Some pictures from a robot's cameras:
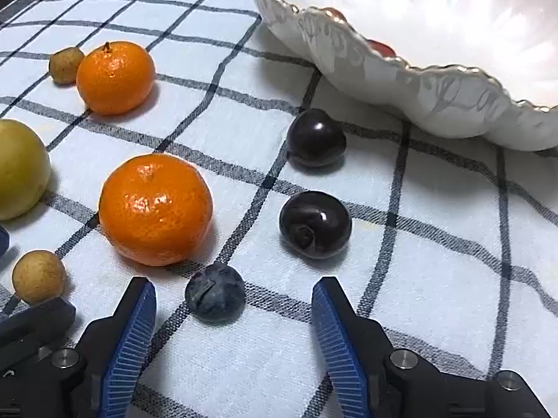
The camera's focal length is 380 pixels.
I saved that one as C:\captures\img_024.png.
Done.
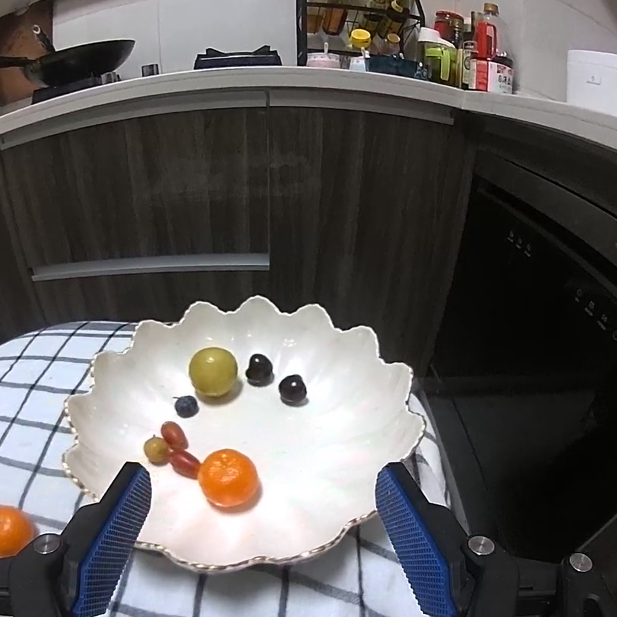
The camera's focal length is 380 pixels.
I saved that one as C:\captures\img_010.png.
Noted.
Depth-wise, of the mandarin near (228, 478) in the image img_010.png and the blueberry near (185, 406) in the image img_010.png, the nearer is the mandarin.
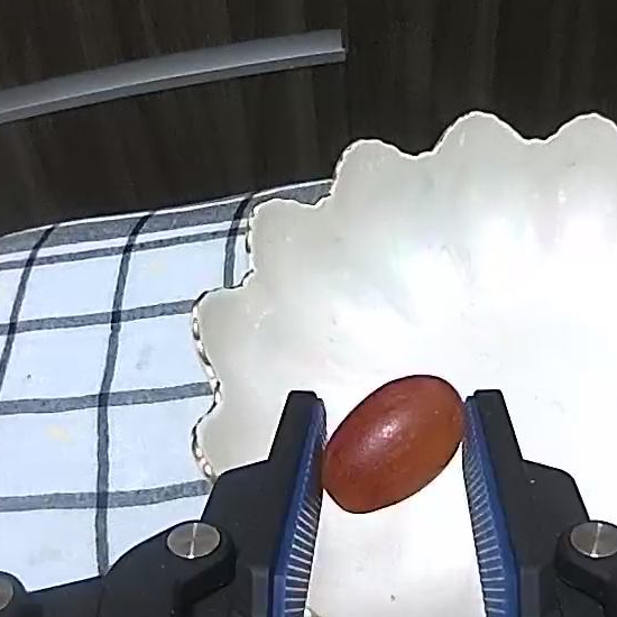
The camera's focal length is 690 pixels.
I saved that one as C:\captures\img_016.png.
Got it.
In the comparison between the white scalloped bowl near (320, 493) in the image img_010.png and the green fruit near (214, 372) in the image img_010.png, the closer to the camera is the white scalloped bowl.
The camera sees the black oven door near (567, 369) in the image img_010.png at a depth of 385 mm.
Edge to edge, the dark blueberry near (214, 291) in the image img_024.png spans 22 mm.
